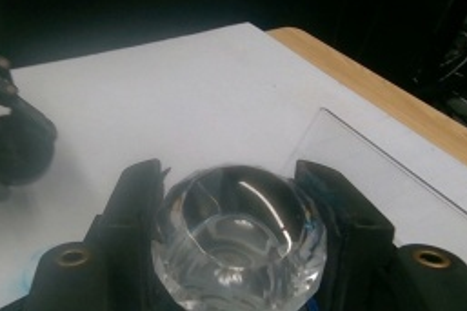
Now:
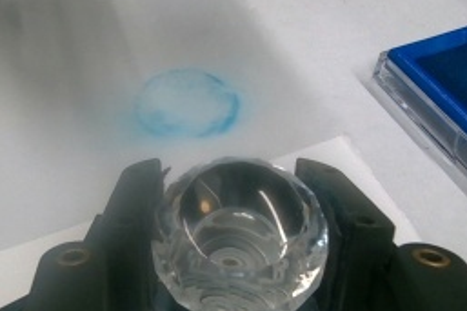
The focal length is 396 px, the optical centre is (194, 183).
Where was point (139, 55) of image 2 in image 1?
[27, 235]
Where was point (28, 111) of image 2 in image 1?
out of view
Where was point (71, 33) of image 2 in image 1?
out of view
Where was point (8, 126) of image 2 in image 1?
out of view
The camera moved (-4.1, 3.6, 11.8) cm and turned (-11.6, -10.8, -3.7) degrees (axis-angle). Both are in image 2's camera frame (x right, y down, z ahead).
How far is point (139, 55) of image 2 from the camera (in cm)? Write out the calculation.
In image 1: (27, 235)
Lens distortion: small
With the camera's turn undone = (27, 235) rotated by (11.6, 10.8, 3.7) degrees = (110, 146)
Disparity in y = 146 - 55 = 91 px
Pixels from centre = 146 - 183 = -37 px
Depth = (focal length * move down - pixels from centre * move ahead) / disparity = (396 * 3.6 - (-37) * 11.8) / 91 = (1425.6 - (-436.6)) / 91 = 1862.2 / 91 = 20.5 cm
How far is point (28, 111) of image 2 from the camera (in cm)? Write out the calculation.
In image 1: out of view, so can't triangulate
Depth ~ 18.5 cm
